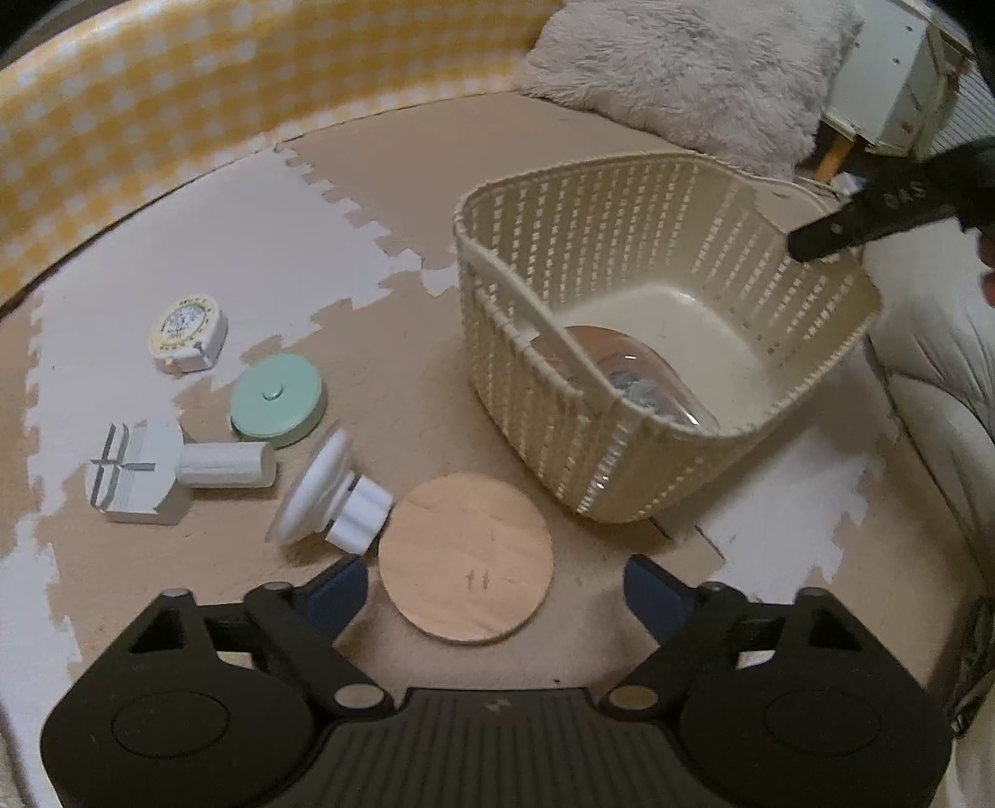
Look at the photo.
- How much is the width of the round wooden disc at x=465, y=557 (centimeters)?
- approx. 6.6cm
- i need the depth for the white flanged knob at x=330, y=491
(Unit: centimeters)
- approx. 16.0cm
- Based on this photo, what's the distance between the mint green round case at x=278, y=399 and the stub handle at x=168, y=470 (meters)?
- approx. 0.063m
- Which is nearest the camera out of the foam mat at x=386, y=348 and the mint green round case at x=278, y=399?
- the mint green round case
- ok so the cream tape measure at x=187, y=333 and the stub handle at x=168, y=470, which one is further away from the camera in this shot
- the cream tape measure
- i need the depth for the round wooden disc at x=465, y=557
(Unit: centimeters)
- approx. 17.0cm
